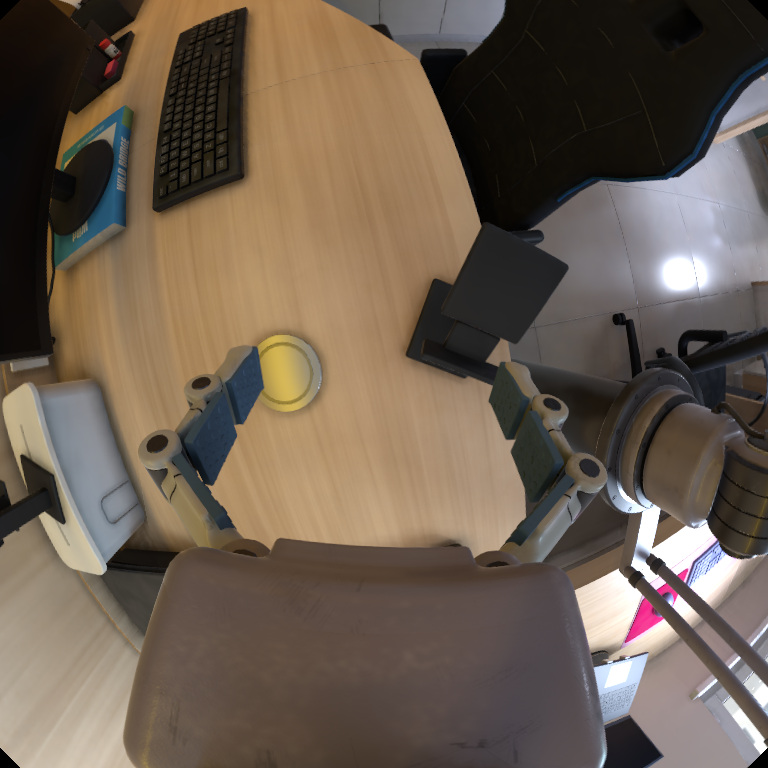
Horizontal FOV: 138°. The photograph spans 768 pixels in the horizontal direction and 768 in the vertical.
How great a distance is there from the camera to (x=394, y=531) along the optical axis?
0.391 metres

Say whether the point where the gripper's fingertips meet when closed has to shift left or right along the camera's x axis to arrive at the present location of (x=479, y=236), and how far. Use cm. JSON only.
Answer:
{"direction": "right", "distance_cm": 6.6}

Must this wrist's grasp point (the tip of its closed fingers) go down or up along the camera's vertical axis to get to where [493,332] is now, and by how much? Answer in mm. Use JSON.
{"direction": "up", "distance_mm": 36}

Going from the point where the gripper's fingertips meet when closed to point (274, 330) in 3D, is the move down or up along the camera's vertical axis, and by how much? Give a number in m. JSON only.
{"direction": "up", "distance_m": 0.057}

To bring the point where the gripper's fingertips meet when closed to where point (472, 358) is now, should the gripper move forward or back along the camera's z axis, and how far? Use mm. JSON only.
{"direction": "forward", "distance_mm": 121}

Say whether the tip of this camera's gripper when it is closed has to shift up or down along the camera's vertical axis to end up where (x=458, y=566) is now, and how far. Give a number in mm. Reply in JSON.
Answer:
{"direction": "down", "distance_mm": 38}

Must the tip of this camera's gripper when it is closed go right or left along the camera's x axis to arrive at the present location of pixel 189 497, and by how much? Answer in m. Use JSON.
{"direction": "left", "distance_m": 0.047}

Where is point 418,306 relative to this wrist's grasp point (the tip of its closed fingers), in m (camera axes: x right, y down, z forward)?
(0.041, -0.082, 0.208)

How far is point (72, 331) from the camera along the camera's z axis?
1.110 feet

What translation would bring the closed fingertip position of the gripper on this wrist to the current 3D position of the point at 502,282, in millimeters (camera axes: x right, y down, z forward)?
(87, -67, 68)

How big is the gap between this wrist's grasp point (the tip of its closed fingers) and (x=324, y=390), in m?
0.230

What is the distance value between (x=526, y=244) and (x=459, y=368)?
110 mm

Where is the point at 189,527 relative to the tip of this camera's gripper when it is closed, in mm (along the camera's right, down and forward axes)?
(-49, 43, -73)

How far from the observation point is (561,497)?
0.247ft

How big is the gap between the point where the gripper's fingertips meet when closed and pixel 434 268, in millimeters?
244

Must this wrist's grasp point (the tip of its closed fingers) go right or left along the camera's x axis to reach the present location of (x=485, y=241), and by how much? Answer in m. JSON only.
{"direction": "right", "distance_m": 0.070}

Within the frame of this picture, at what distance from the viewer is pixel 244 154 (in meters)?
0.311

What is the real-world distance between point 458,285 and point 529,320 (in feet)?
0.204

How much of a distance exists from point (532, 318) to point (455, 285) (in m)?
0.065

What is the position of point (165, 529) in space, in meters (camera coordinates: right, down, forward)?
(-0.352, 0.234, 0.391)
